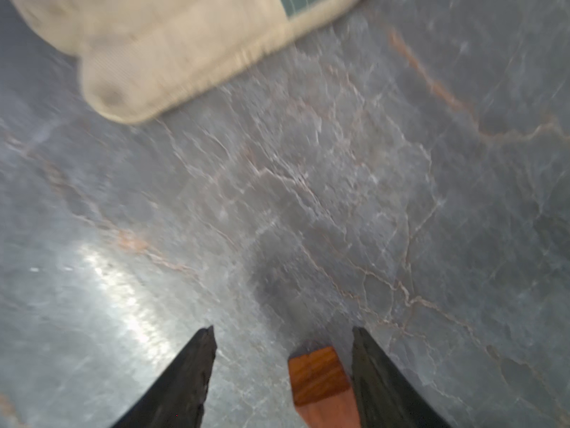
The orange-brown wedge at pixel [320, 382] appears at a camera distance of 11.6 centimetres.
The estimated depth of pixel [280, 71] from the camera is 11.7 centimetres.
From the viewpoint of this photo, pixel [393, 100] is 12.6 centimetres away.
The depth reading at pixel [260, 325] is 12.8 centimetres.
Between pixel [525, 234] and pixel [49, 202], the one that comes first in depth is pixel [49, 202].
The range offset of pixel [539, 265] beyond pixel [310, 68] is 2.5 centimetres.
